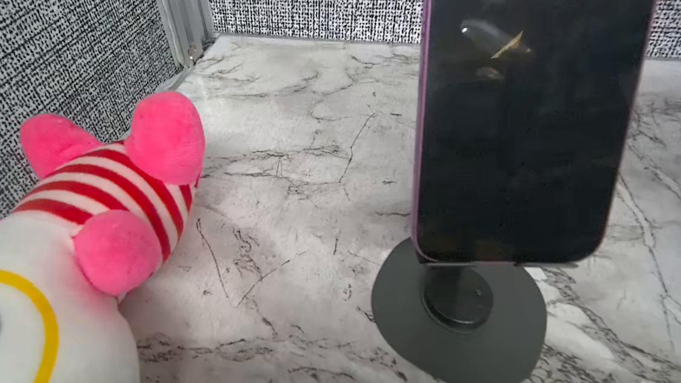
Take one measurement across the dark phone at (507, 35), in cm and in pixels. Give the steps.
Physical size ≈ 7.0 cm
Endpoints: (423, 30), (644, 45)
Size in the image = sqrt((644 - 423)^2 + (45 - 30)^2) = 222 px
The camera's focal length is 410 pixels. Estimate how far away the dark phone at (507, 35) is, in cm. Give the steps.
Depth = focal length * physical size / size in the image = 410 * 7.0 / 222 = 12.9 cm
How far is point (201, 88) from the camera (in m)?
0.375
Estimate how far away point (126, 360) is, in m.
0.158
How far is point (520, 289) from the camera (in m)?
0.214
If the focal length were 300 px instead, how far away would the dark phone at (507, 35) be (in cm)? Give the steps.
Depth = focal length * physical size / size in the image = 300 * 7.0 / 222 = 9.5 cm
